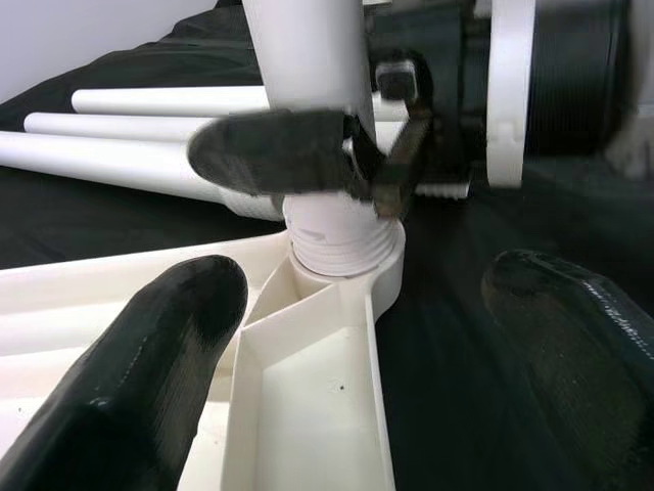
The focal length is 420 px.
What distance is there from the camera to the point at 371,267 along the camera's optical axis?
17.7 cm

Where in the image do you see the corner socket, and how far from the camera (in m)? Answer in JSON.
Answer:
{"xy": [343, 252], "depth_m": 0.171}

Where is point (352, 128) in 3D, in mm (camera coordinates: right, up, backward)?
(6, 32, -113)

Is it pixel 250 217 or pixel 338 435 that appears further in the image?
pixel 250 217

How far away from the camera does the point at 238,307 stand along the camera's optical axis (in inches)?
3.77

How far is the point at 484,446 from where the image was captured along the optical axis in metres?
0.160

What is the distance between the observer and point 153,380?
0.060m

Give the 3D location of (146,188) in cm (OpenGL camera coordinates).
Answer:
(-12.3, 3.9, -27.6)

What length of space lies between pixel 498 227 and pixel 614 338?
0.602 ft

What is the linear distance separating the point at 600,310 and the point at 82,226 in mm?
314

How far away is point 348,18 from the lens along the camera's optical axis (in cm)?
11.6

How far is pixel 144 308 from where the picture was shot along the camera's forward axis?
0.070 metres

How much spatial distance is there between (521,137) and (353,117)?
0.152 feet

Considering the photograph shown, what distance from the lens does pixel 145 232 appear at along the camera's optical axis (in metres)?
0.271

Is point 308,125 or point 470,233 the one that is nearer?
point 308,125

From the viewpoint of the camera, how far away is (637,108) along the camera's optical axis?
105 millimetres

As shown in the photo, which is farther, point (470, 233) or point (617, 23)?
point (470, 233)

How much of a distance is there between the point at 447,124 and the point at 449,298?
0.374 feet
